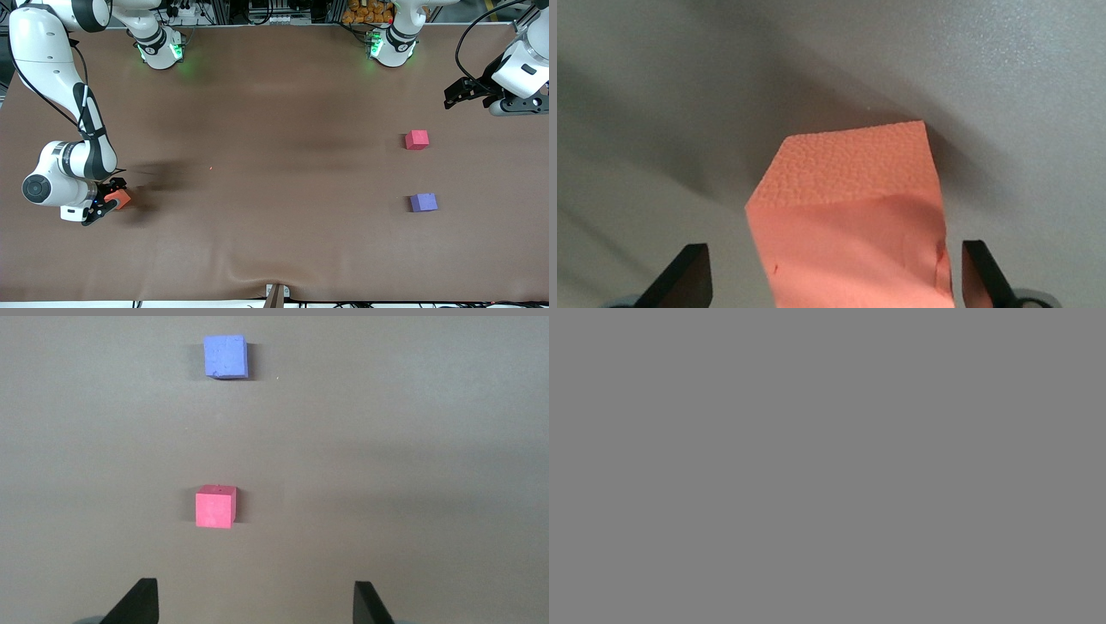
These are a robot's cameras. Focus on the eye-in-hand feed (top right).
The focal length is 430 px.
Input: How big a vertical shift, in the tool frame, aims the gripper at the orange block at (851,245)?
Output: 20 mm up
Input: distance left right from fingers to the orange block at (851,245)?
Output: 6 mm to the right
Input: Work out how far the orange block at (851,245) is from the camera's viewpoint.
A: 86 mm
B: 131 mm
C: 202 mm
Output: B
